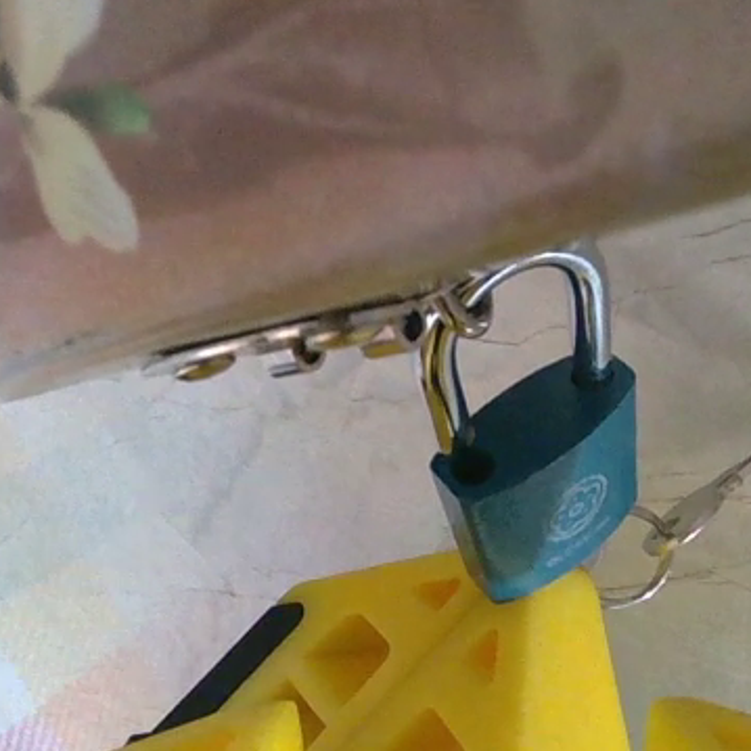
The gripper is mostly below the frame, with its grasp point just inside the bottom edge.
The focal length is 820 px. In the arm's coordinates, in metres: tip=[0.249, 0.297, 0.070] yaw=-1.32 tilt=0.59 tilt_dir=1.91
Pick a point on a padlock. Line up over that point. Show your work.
Padlock: pixel (538, 469)
Where the gripper would land: (493, 711)
Gap right in the picture ≈ 0.000 m
Gap up in the picture ≈ 0.029 m
Picture right, in the arm's axes = (cos(yaw), sin(yaw)) = (cos(-1.32), sin(-1.32)) = (0.248, -0.969)
Picture up, in the arm's axes = (-sin(yaw), cos(yaw)) = (0.969, 0.248)
Move = gap right × picture right + gap up × picture up = 0.000 × (0.248, -0.969) + 0.029 × (0.969, 0.248) = (0.028, 0.007) m
New position = tip + move = (0.249, 0.297) + (0.028, 0.007) = (0.277, 0.304) m
Length of the move = √(0.028² + 0.007²) = 0.029 m
Already lined up (within 0.02 m)? 0.029 ≥ 0.02, so no
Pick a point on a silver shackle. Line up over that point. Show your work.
Silver shackle: pixel (584, 298)
Where the gripper would land: (493, 711)
Gap right in the picture ≈ -0.001 m
Gap up in the picture ≈ 0.046 m
Picture right, in the arm's axes = (cos(yaw), sin(yaw)) = (cos(-1.32), sin(-1.32)) = (0.248, -0.969)
Picture up, in the arm's axes = (-sin(yaw), cos(yaw)) = (0.969, 0.248)
Move = gap right × picture right + gap up × picture up = -0.001 × (0.248, -0.969) + 0.046 × (0.969, 0.248) = (0.044, 0.012) m
New position = tip + move = (0.249, 0.297) + (0.044, 0.012) = (0.293, 0.309) m
Length of the move = √(0.044² + 0.012²) = 0.046 m
Already lined up (within 0.02 m)? 0.046 ≥ 0.02, so no
